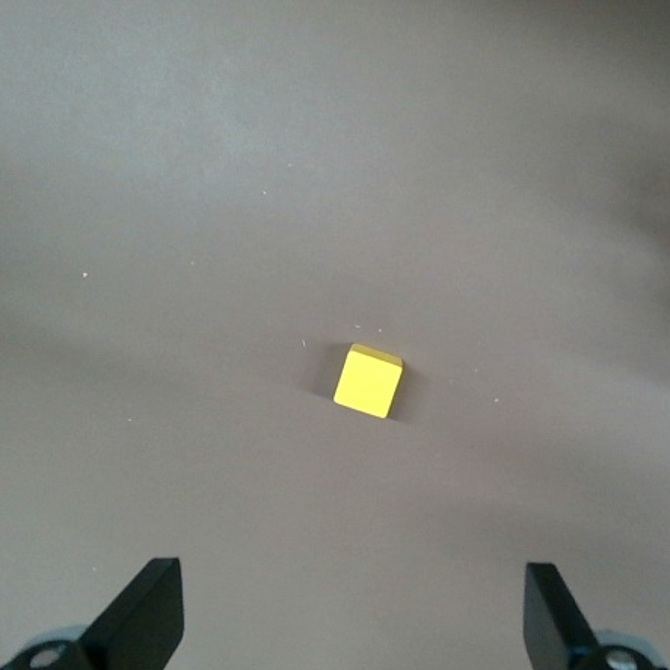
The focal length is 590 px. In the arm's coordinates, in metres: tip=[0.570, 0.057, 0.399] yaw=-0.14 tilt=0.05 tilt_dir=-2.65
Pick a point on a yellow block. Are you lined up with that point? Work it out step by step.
Yellow block: pixel (368, 382)
Where the gripper would land: (397, 373)
Gap right in the picture ≈ -0.025 m
Gap up in the picture ≈ -0.008 m
Picture right, in the arm's axes = (cos(yaw), sin(yaw)) = (cos(-0.14), sin(-0.14)) = (0.990, -0.140)
Picture up, in the arm's axes = (-sin(yaw), cos(yaw)) = (0.140, 0.990)
Move = gap right · picture right + gap up · picture up = -0.025 · (0.990, -0.140) + (-0.008) · (0.140, 0.990) = (-0.026, -0.004) m
New position = tip + move = (0.570, 0.057) + (-0.026, -0.004) = (0.544, 0.053) m
Length of the move = √((-0.026)² + (-0.004)²) = 0.026 m
Lined up (within 0.02 m)? 0.026 ≥ 0.02, so no
